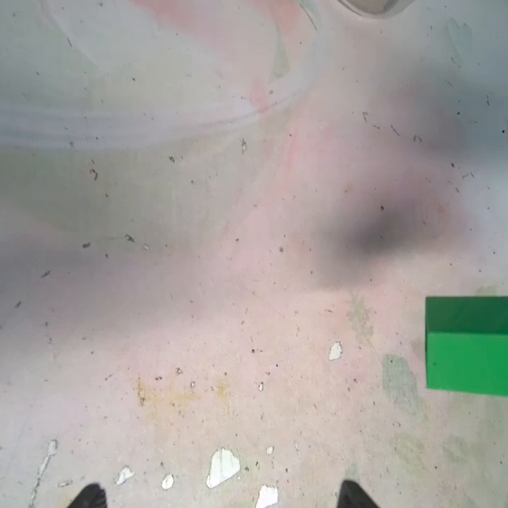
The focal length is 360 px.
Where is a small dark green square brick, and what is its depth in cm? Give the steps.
Pixel: (481, 338)
Opposite edges: (478, 393), (481, 296)
Apparent span = √((481 - 478)² + (393 - 296)²) = 97 px
Physical span ≈ 4.1 cm
Depth = focal length × physical span / apparent span = 360 × 4.1 / 97 = 15.2 cm
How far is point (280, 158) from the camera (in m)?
0.224
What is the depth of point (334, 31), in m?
0.248
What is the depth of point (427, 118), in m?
0.287
